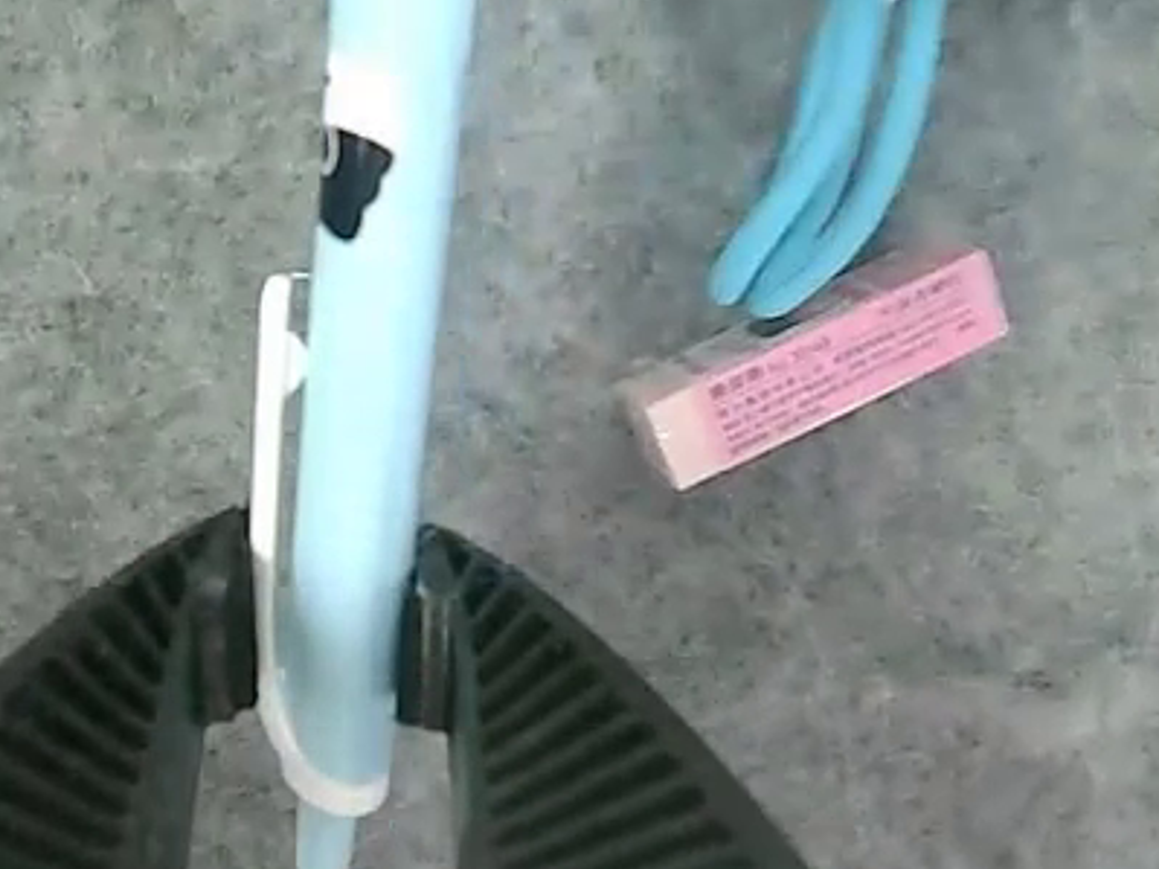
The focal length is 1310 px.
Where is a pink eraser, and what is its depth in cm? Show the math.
Location: (901, 318)
Opposite edges: (644, 440), (991, 276)
Span in pixels = sqrt((991 - 644)^2 + (440 - 276)^2) = 384 px
Physical span ≈ 6.0 cm
Distance from the camera = focal length * physical span / span in pixels = 1310 * 6.0 / 384 = 20.5 cm
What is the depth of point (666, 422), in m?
0.203
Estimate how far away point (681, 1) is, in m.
0.203
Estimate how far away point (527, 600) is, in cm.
11.8
